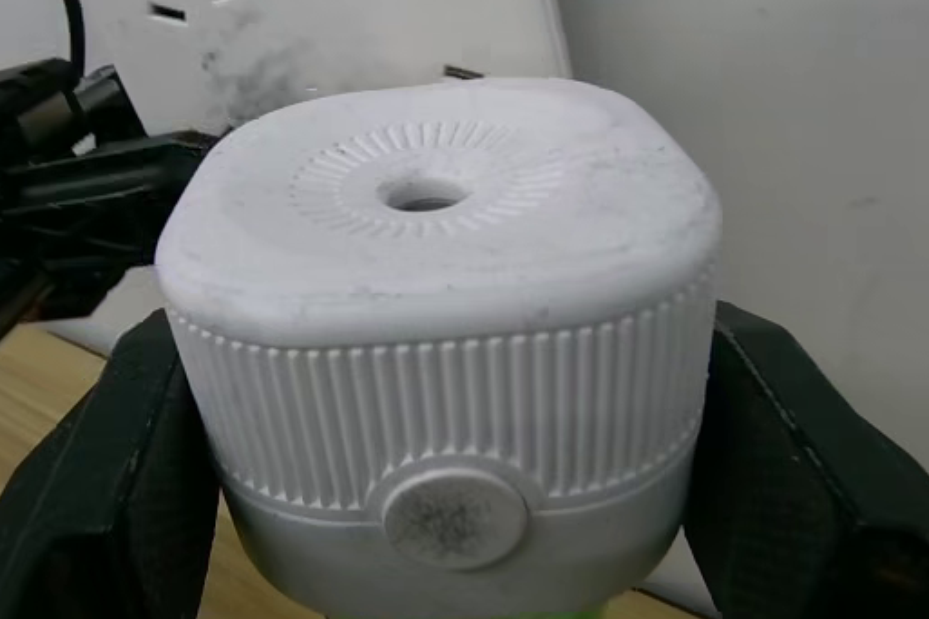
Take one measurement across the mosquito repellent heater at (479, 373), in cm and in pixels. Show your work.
Physical size ≈ 5.1 cm
Opposite edges: (187, 373), (707, 373)
Size in pixels = 707 - 187 = 520 px
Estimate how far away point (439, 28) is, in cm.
13.3
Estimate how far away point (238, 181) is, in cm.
8.3
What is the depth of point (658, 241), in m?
0.06
